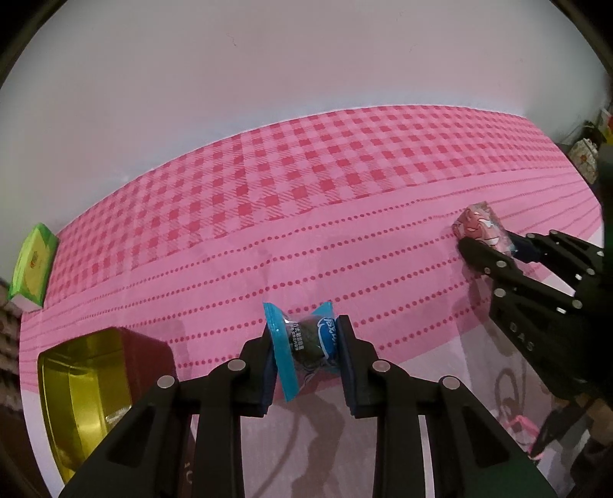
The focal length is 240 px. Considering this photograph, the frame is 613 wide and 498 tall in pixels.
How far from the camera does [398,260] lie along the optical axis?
163mm

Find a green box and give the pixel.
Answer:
[33,264]

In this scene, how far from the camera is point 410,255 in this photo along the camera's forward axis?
164 mm

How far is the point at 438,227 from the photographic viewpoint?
0.173m

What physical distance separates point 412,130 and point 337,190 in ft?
0.495

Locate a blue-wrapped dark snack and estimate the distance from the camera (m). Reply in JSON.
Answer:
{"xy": [307, 345], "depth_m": 0.102}

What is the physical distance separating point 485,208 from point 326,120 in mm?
216

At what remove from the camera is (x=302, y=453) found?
0.354ft

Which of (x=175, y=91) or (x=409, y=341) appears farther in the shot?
(x=175, y=91)

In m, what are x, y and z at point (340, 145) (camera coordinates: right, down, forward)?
(0.036, -0.124, 0.234)

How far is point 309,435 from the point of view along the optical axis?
0.114 meters

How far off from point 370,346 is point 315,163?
7.39 inches

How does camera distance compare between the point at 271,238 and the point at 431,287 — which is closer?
the point at 431,287

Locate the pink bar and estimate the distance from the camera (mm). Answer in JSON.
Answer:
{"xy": [481, 226], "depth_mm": 138}

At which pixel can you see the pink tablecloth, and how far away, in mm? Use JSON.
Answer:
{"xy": [307, 215], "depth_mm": 191}

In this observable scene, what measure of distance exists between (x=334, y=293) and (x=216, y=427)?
11.8 centimetres

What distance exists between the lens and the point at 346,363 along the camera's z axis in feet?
0.275

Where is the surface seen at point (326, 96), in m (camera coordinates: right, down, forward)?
(0.025, -0.214, 0.257)

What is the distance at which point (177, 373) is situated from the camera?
139 mm

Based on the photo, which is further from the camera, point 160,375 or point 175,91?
point 175,91

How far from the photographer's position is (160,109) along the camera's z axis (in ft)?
0.669
